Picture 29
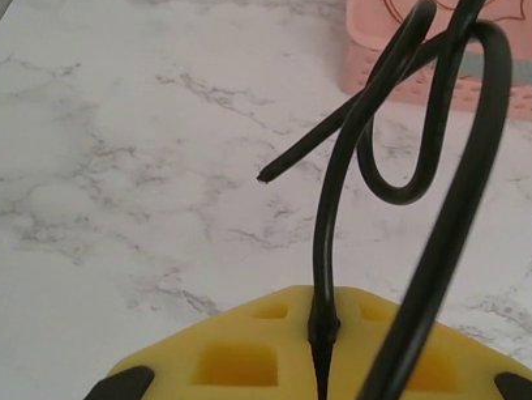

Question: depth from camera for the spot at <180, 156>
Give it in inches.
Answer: Maybe 15.6 inches.

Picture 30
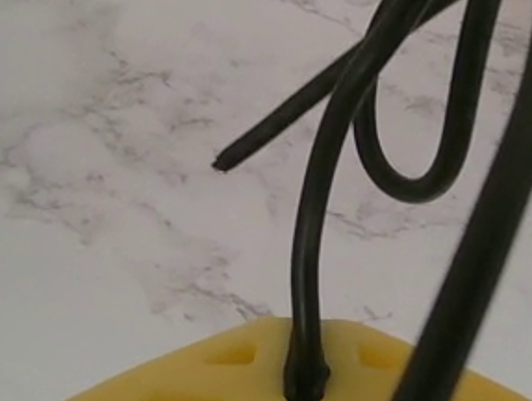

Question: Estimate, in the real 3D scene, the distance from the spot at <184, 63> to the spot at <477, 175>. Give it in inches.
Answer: Roughly 6.1 inches.

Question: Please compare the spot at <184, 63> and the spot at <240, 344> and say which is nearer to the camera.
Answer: The closer one is the spot at <240, 344>.

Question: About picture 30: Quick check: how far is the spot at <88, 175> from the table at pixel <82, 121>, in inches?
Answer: Around 1.1 inches, point to point.

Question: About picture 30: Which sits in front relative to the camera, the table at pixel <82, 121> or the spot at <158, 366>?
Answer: The spot at <158, 366> is closest.

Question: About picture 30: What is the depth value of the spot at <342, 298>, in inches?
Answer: It's about 12.8 inches away.

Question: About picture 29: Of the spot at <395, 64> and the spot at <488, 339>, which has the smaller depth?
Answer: The spot at <395, 64>, I think.

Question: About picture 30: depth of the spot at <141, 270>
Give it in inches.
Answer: It's 13.3 inches away.

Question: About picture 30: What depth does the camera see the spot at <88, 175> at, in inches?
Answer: About 14.0 inches from the camera.

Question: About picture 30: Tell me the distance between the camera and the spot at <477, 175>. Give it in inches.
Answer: The camera is 13.1 inches from the spot at <477, 175>.

